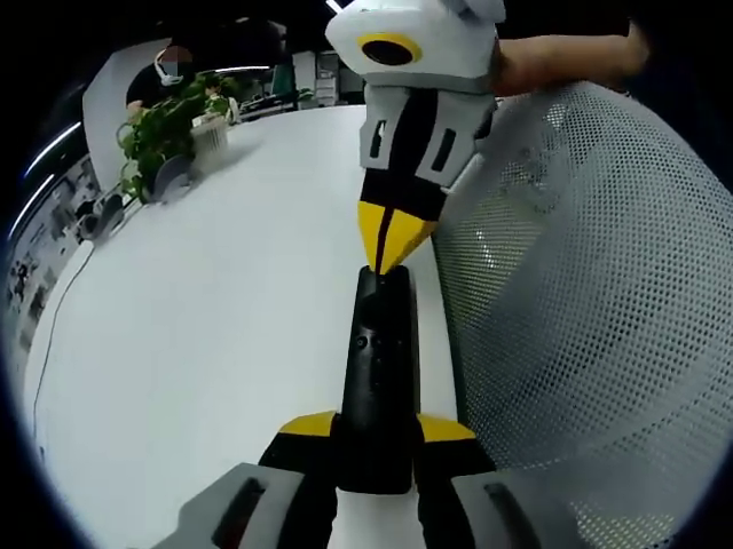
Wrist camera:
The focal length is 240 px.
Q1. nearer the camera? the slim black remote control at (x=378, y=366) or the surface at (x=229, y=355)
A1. the slim black remote control at (x=378, y=366)

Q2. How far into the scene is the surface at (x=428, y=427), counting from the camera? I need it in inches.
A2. about 3.4 in

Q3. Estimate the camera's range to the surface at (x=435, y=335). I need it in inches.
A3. about 6.2 in

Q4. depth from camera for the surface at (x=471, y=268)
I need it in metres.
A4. about 0.185 m

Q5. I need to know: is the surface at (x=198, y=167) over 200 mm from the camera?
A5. yes

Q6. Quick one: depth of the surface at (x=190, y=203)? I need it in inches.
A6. about 12.0 in

